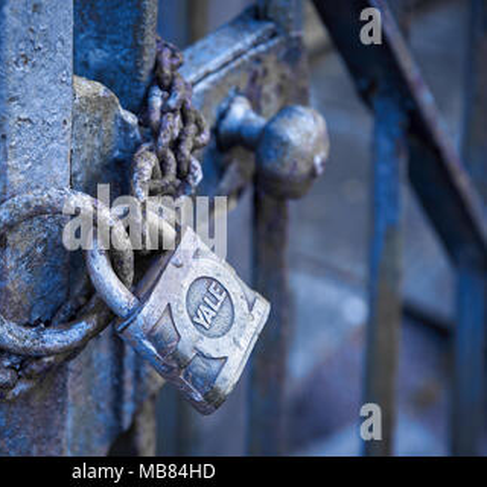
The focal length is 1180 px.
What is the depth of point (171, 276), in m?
0.489
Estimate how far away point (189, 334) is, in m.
0.489
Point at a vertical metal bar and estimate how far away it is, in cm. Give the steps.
Pixel: (385, 267)
Endpoints: (379, 452), (388, 96)
Span in pixels = sqrt((388 - 379)^2 + (452 - 96)^2) = 356 px
Physical span ≈ 23.1 cm
Depth = focal length * physical span / span in pixels = 1180 * 23.1 / 356 = 76.6 cm
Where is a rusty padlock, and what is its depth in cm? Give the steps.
Pixel: (187, 318)
Endpoints: (93, 248), (241, 370)
Span in pixels = sqrt((241 - 93)^2 + (370 - 248)^2) = 192 px
Physical span ≈ 8.0 cm
Depth = focal length * physical span / span in pixels = 1180 * 8.0 / 192 = 49.2 cm
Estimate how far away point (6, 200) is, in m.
0.481
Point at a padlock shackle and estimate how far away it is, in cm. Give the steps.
Pixel: (108, 274)
Endpoints: (102, 299), (154, 213)
Span in pixels = sqrt((154 - 102)^2 + (299 - 213)^2) = 100 px
Physical span ≈ 4.1 cm
Depth = focal length * physical span / span in pixels = 1180 * 4.1 / 100 = 48.4 cm
